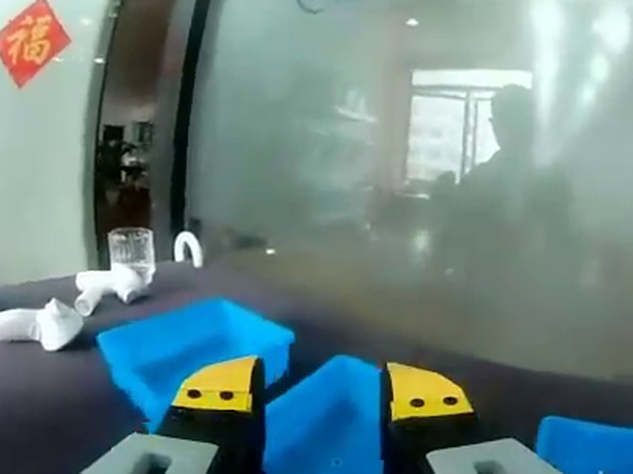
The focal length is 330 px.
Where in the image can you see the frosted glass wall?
[500, 135]

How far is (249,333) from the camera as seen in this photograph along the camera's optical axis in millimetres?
346

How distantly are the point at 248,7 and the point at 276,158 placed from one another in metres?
0.340

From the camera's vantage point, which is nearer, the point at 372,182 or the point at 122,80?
the point at 372,182

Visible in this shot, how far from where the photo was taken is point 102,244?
137.2 centimetres

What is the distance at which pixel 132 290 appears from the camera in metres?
0.430

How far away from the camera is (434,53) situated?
1.184 ft

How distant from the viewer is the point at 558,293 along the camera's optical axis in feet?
1.042

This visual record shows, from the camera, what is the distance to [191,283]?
544mm

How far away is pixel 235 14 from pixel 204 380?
2.343ft

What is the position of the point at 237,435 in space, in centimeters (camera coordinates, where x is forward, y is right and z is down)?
(6.5, -1.8, 4.6)

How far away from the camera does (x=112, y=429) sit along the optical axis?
20.3 cm

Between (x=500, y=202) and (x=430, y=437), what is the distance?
0.353 metres

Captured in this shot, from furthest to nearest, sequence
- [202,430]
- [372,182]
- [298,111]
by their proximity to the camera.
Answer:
1. [298,111]
2. [372,182]
3. [202,430]

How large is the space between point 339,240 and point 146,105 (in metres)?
1.063

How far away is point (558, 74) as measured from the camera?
0.274m

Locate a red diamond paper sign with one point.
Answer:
[32,39]

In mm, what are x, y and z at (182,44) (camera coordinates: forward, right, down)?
(614, -310, -426)

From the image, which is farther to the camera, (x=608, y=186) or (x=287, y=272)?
(x=287, y=272)
